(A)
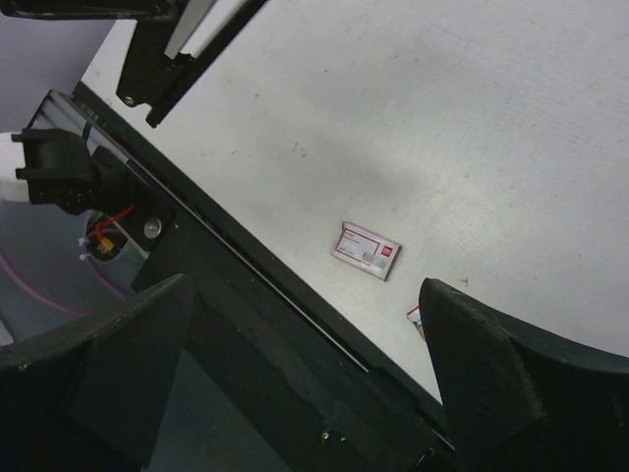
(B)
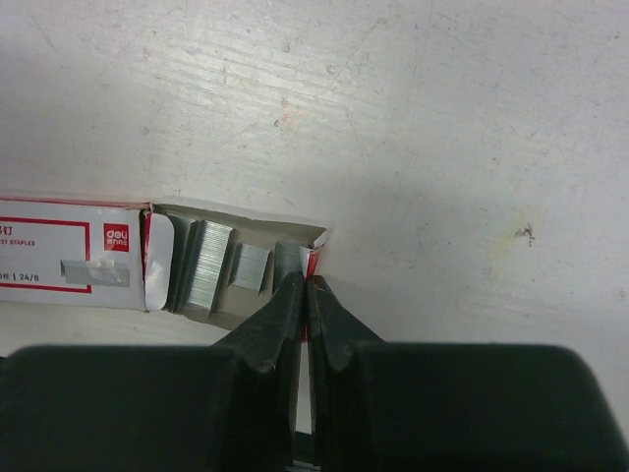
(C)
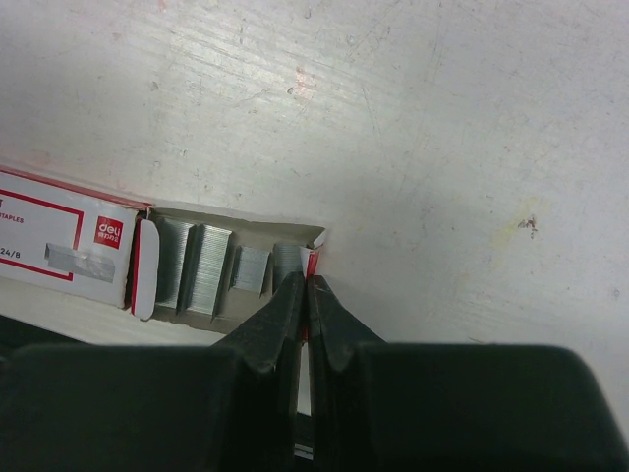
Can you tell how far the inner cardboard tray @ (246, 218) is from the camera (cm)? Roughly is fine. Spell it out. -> fifteen centimetres
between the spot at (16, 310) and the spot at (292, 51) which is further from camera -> the spot at (16, 310)
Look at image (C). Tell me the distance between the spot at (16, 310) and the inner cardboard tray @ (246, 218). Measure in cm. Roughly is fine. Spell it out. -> ten centimetres
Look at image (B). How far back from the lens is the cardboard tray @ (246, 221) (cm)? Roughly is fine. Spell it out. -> fifteen centimetres
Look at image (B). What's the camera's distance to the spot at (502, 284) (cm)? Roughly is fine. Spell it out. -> fifteen centimetres
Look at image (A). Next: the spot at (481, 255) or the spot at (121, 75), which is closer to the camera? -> the spot at (121, 75)
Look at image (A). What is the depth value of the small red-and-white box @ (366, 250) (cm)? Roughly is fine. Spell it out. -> forty-one centimetres
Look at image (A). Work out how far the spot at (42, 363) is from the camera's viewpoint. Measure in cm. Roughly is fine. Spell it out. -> seven centimetres
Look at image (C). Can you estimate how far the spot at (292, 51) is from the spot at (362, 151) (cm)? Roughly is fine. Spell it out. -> four centimetres
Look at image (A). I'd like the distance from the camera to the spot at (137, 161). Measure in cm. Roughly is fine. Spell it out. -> fifty-seven centimetres
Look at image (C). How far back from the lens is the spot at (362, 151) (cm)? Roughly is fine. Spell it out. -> fourteen centimetres
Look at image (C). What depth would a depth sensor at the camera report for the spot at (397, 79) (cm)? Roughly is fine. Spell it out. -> fourteen centimetres
